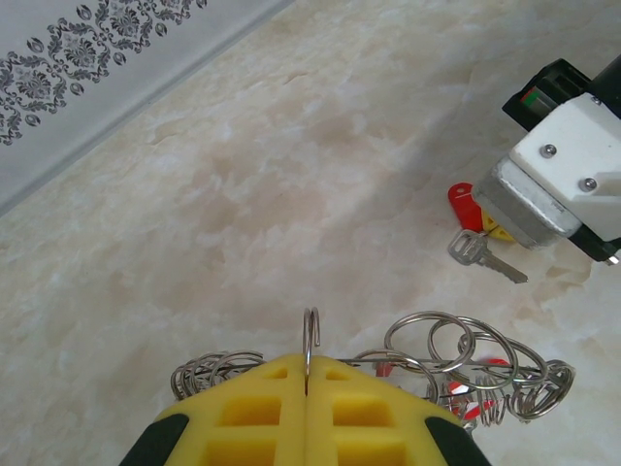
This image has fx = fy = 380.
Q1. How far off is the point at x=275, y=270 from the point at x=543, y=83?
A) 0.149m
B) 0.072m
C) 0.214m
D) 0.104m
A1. C

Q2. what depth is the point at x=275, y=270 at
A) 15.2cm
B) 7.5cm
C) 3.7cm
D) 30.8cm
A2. D

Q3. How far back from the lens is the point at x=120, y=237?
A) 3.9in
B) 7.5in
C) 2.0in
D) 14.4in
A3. D

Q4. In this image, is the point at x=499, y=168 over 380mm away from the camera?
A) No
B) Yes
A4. A

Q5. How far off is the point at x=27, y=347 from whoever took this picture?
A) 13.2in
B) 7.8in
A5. A

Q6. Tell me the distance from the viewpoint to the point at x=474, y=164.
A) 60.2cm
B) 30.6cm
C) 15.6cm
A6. B

